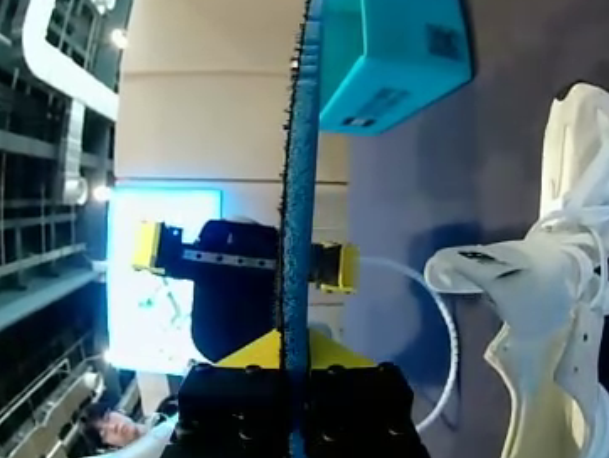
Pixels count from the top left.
Could you check if the surface at x=66, y=266 is closer to the camera than 8.7 m? Return a boolean.
Answer: True
What's the length of the vector from the surface at x=323, y=164 to the surface at x=485, y=165 (meters)?
Answer: 1.73 m
Which is farther out, the surface at x=59, y=300 or the surface at x=485, y=165?
Answer: The surface at x=59, y=300
Depth estimate for the surface at x=522, y=140, please. (Unit: meters)
Answer: 0.29 m
How far is the surface at x=90, y=362 located from the surface at x=522, y=140 (meters)?
Answer: 7.15 m
What's the depth to the surface at x=90, y=362 (meters)?
Answer: 5.44 m
